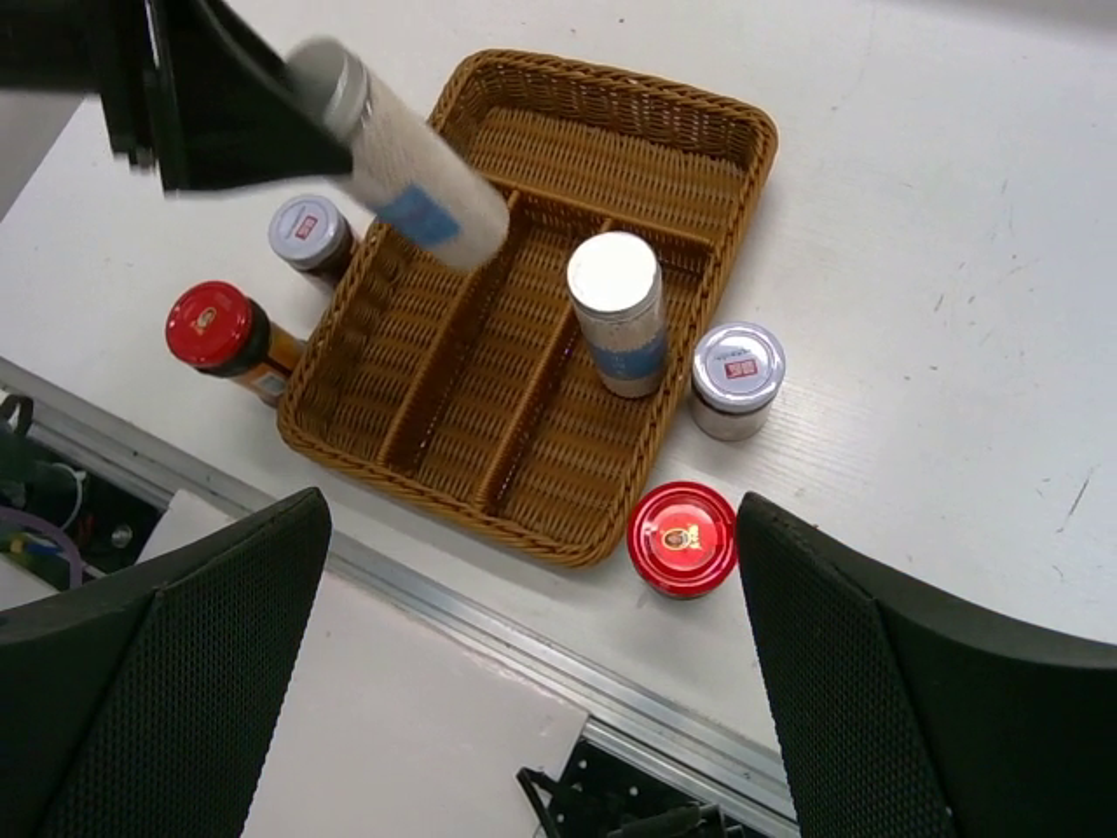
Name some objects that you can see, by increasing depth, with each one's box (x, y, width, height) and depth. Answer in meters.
1. red lid jar: [627, 482, 110, 117]; 0.395 m
2. silver lid jar: [567, 232, 100, 166]; 0.420 m
3. silver lid jar: [691, 323, 94, 119]; 0.458 m
4. red lid jar: [164, 281, 140, 124]; 0.489 m
5. silver lid jar: [269, 194, 87, 92]; 0.546 m
6. brown wicker basket: [279, 51, 498, 516]; 0.579 m

